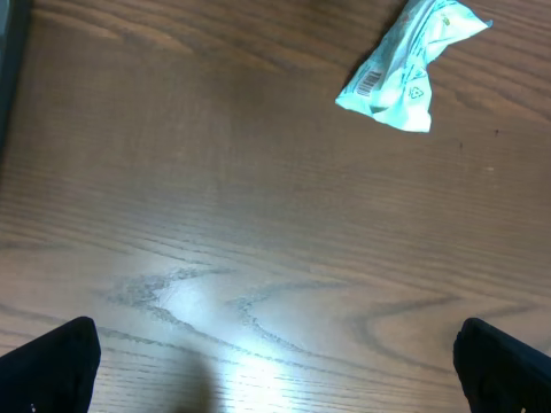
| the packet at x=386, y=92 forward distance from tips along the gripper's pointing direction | 23 cm. |
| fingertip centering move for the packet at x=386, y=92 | 9 cm to the right, 2 cm up. |
